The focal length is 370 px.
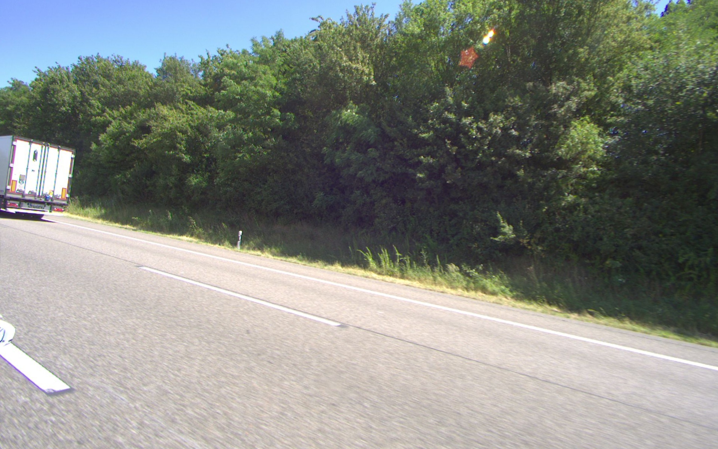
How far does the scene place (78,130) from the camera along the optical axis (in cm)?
4487

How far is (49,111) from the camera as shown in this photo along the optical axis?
1544 inches

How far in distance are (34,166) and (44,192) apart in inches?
50.3

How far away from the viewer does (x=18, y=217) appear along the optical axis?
70.0ft

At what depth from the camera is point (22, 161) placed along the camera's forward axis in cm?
1931

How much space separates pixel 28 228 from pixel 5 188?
4392 millimetres

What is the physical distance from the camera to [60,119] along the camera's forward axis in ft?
126

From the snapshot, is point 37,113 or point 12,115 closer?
point 37,113

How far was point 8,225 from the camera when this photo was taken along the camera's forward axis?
1559cm

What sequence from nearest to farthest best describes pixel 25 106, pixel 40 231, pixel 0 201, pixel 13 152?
pixel 40 231 < pixel 13 152 < pixel 0 201 < pixel 25 106

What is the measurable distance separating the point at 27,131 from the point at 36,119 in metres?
4.72

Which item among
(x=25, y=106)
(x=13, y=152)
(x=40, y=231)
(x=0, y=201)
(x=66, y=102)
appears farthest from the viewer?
(x=25, y=106)

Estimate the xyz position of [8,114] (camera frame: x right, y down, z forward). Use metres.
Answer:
(-46.87, -15.41, 49.11)

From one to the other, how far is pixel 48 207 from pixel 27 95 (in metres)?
43.5

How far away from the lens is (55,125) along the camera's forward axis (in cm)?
3957

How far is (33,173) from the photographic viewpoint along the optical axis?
18.1 meters

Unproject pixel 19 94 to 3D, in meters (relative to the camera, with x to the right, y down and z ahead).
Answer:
(-45.01, -17.69, 48.63)

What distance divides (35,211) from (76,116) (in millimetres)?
24165

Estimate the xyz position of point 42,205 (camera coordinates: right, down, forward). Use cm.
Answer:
(-1605, -139, 1863)

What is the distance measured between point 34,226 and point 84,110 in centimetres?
2852

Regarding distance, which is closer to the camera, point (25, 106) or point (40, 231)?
point (40, 231)

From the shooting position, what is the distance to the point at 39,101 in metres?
44.1

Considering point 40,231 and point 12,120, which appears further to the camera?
point 12,120
